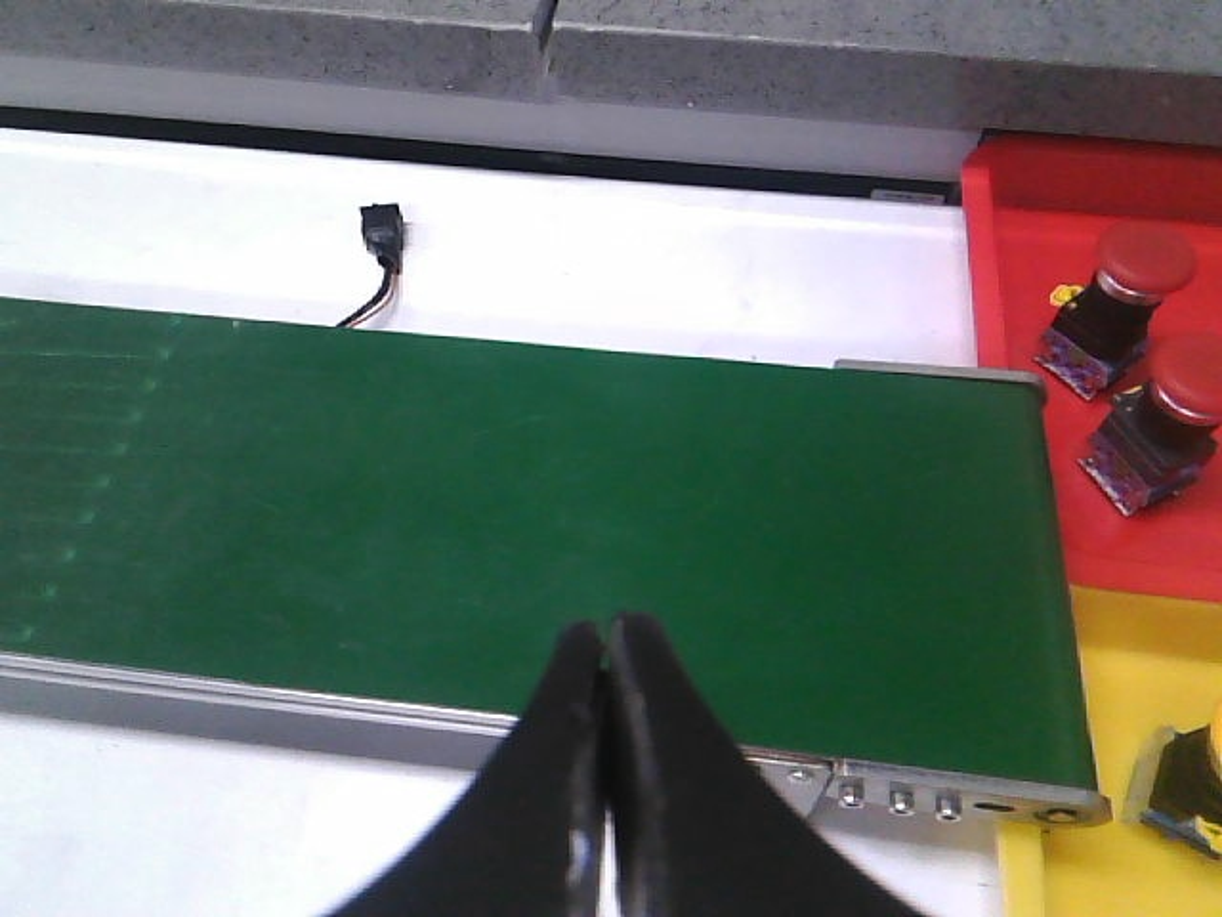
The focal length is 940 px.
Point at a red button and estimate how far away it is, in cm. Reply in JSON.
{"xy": [1142, 256], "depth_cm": 37.6}
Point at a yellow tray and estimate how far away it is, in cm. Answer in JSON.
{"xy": [1152, 650], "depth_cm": 36.2}
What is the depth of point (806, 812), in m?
0.320
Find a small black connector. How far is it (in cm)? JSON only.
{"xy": [384, 230], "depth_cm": 48.9}
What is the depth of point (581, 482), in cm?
33.8
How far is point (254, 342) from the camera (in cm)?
37.7
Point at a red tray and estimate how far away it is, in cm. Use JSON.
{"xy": [1041, 195], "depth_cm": 48.8}
